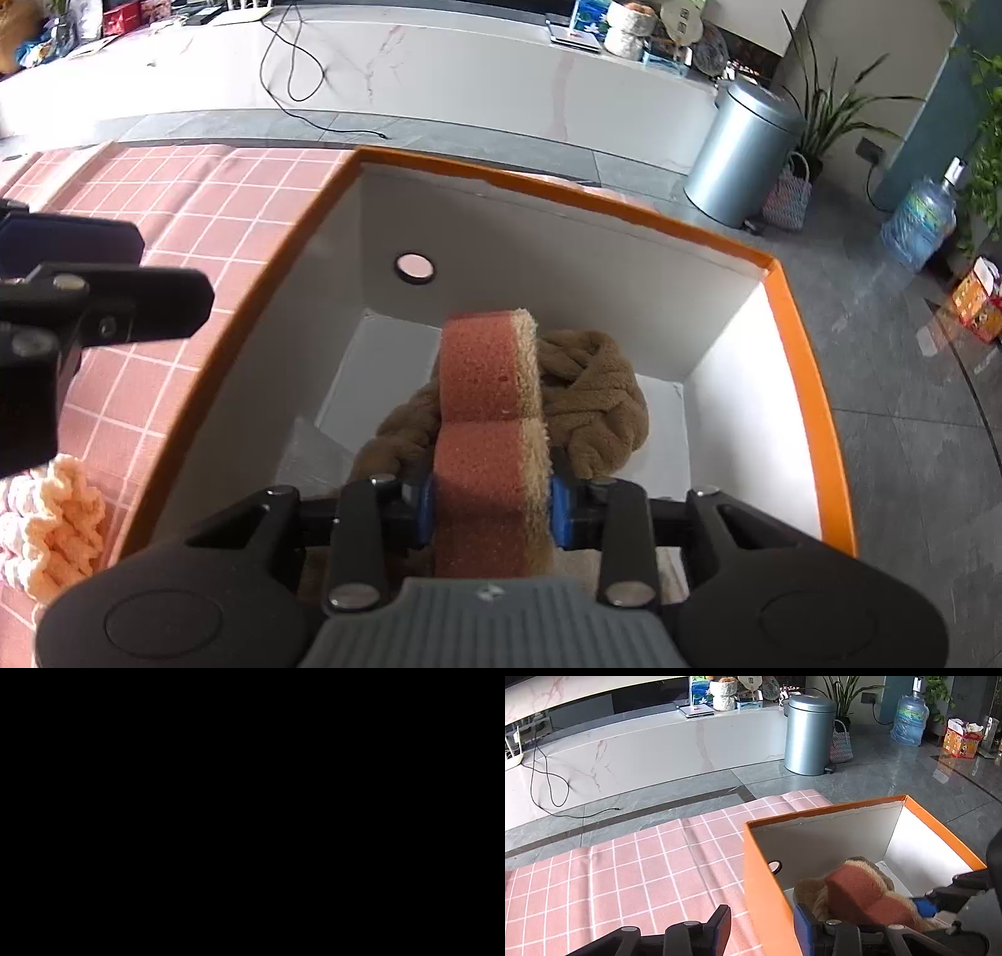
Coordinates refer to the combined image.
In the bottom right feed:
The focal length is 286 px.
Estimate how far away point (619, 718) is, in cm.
127.6
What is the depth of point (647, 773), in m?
1.298
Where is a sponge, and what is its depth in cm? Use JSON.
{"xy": [863, 893], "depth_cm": 22.4}
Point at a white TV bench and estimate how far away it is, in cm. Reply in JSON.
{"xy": [629, 752], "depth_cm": 118.6}
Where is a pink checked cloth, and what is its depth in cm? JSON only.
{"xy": [610, 878], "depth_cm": 34.8}
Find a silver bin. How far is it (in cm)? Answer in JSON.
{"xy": [811, 735], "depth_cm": 134.4}
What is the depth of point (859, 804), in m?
0.299
